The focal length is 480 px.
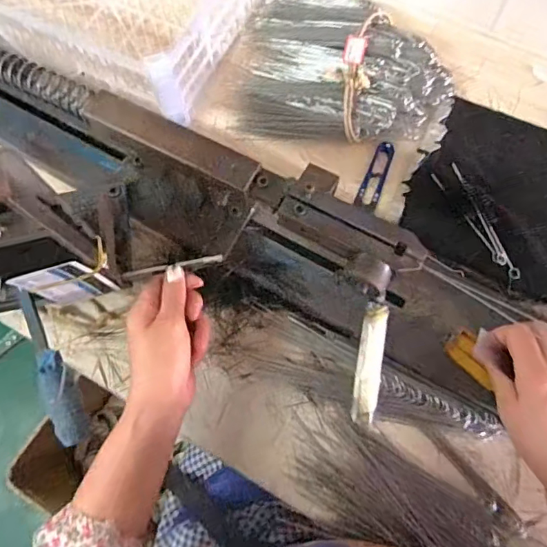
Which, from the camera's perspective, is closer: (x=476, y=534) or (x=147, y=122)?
(x=147, y=122)

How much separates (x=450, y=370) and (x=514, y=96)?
0.357 meters

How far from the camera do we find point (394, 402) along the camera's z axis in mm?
478

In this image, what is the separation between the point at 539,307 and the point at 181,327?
36.6cm

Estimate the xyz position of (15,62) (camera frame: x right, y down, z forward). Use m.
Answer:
(-0.234, -0.194, 0.415)

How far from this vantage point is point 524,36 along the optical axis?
1.845ft

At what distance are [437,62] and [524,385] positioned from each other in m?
0.382

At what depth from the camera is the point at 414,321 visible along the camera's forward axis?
47.3cm

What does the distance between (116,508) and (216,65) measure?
0.485 meters

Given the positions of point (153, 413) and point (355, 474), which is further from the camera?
point (355, 474)

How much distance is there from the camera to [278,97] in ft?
1.841

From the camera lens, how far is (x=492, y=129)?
21.74 inches

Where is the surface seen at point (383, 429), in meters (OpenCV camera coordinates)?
(0.106, 0.144, 0.482)

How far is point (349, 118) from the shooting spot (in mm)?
535

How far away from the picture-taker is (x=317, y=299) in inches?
18.62

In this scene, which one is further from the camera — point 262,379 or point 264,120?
point 264,120

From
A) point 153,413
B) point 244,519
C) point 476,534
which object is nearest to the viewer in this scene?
point 153,413

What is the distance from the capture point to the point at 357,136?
542 millimetres

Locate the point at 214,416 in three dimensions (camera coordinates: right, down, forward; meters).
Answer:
(-0.057, 0.133, 0.489)

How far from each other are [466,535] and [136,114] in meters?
0.466

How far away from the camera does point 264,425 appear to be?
1.601 ft

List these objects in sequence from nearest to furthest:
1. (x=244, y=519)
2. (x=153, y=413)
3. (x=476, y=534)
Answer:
(x=153, y=413), (x=476, y=534), (x=244, y=519)

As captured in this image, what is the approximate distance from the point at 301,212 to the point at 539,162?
0.354 metres
